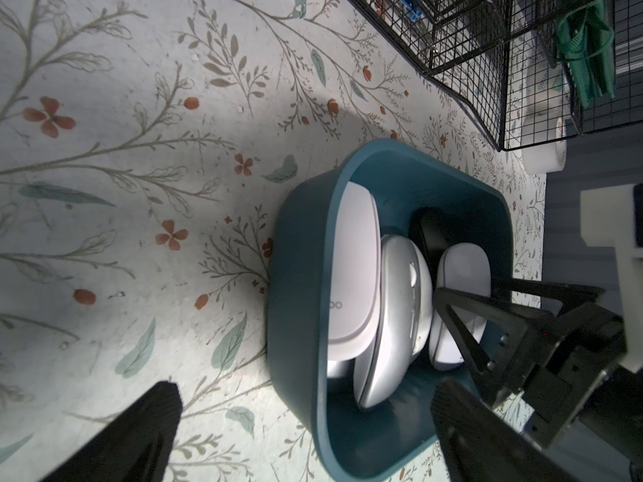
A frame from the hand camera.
Query: Figure out if the end effector must move up or down in its own image frame to point at the teal storage box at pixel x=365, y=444.
Result: down
Query: is the teal storage box left of the jaws
(Y/N)
Result: N
Query: What is the fingertip distance to the grey mouse in centimeters?
Result: 8.3 centimetres
